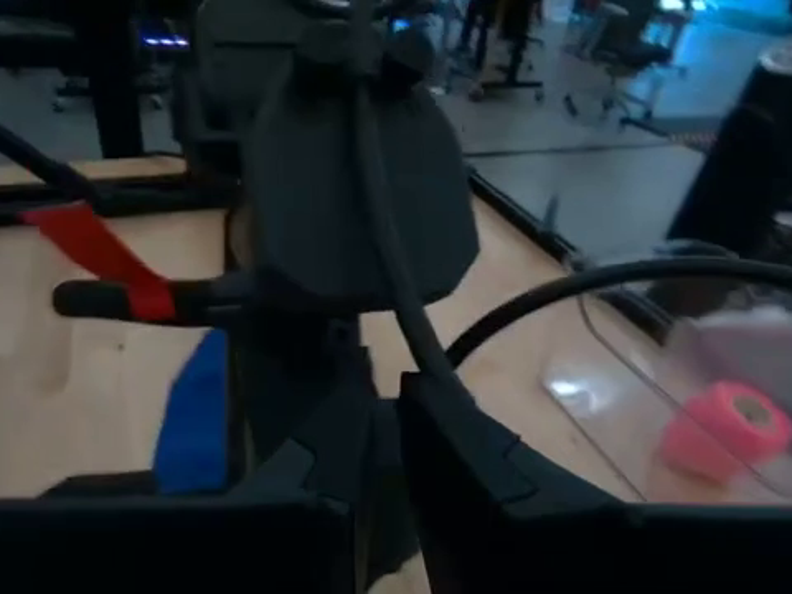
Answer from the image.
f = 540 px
Depth-wise, along the approach, the pink roll near (726,424) lies in front of the fingers by 8.0 inches.
Looking through the wrist camera, the vertical separation between the gripper's forward line and the pink roll near (726,424) is 5.7 inches down.
With the gripper as reference, the pink roll near (726,424) sits to the right.
